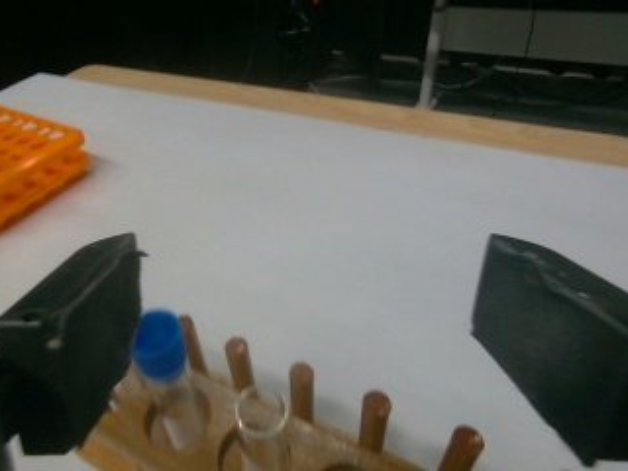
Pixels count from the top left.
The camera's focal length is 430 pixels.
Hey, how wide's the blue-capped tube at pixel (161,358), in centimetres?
~1.3 cm.
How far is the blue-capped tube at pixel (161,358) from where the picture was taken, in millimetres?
~119 mm.
